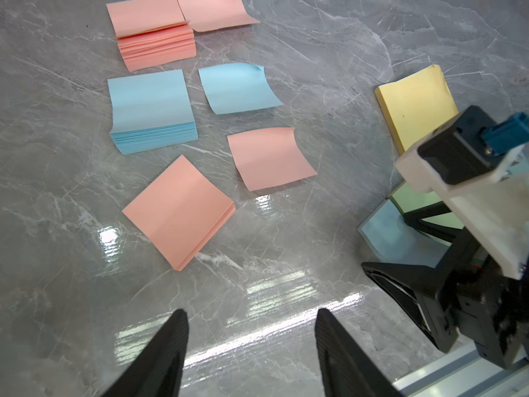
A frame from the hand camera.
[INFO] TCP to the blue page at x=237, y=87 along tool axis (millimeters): 221
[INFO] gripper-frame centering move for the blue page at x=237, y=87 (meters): 0.018 left and 0.076 up
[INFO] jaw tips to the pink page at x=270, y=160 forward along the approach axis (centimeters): 17.4
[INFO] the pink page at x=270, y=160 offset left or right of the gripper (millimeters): 19 right
